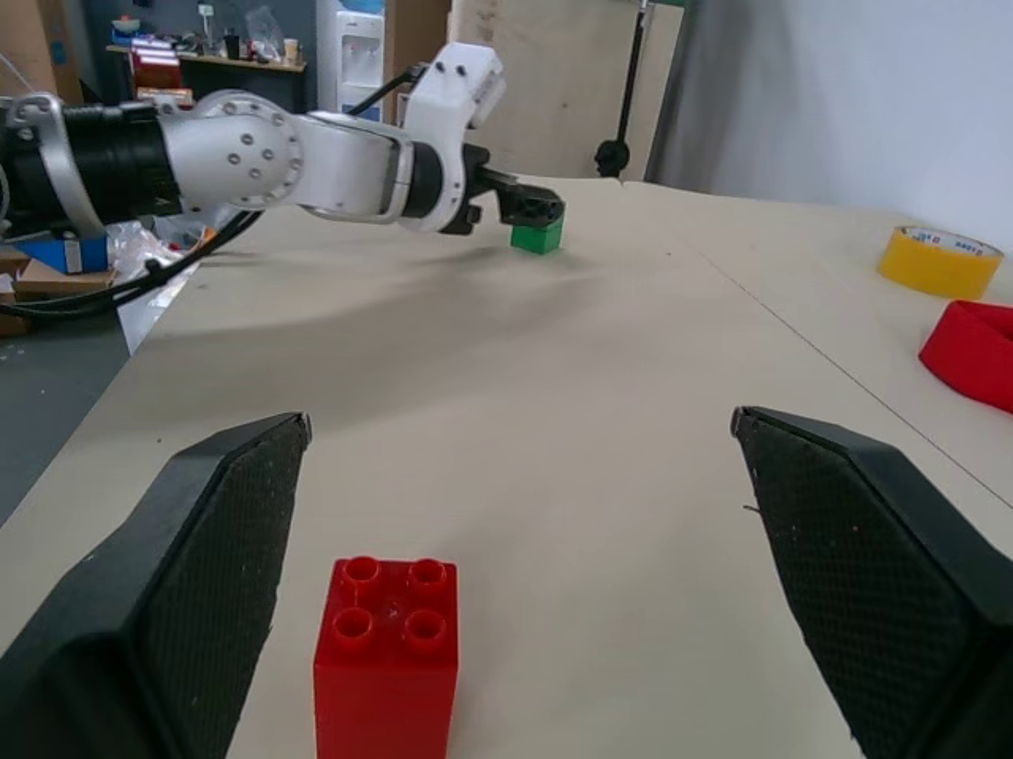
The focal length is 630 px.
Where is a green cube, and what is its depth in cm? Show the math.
Position in the image: (535, 241)
Opposite edges: (511, 244), (561, 234)
Apparent size = sqrt((561 - 511)^2 + (244 - 234)^2) = 51 px
Physical size ≈ 4.2 cm
Distance from the camera = focal length * physical size / apparent size = 630 * 4.2 / 51 = 51.9 cm
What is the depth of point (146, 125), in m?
0.296
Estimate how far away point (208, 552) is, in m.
0.067
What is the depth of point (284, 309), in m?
0.363
